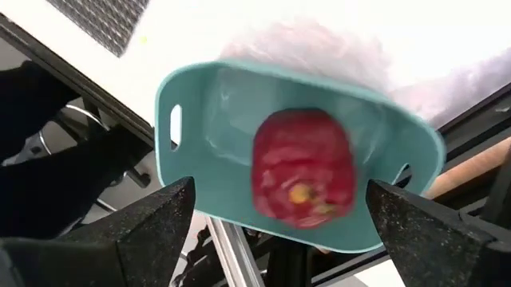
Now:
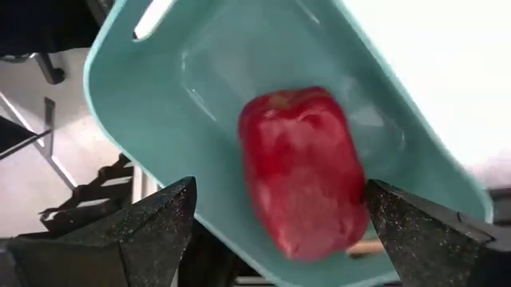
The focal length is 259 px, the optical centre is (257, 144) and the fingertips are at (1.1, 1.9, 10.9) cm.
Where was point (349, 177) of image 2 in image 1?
[340, 160]
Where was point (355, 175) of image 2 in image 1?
[346, 161]
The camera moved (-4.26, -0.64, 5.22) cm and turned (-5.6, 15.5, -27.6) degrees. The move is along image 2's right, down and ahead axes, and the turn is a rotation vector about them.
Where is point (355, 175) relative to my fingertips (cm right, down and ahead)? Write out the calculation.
Match in image 1: (346, 161)
Lens distortion: small
Without the rotation = (346, 161) rotated by (5.6, -15.5, 27.6) degrees = (264, 157)
Shift in x = 264 - 355 = -91 px
Pixels from centre = 264 - 257 = 7 px
Depth = (focal length × move right - pixels from centre × move ahead) / shift = (259 × (-4.26) - 7 × 5.22) / (-91) = (-1103.34 - 36.54) / (-91) = -1139.88 / (-91) = 12.5 cm
Right of the camera = (x - centre x) × depth / focal length = (355 - 257) × 12.5 / 259 = 4.7 cm
Down from the camera = (y - centre y) × depth / focal length = (175 - 144) × 12.5 / 259 = 1.5 cm
Offset = (right, down, depth) - fingertips = (4.7, 1.5, 12.5) - (1.1, 1.9, 10.9) = (3.6, -0.4, 1.6) cm
Between the fingers? no
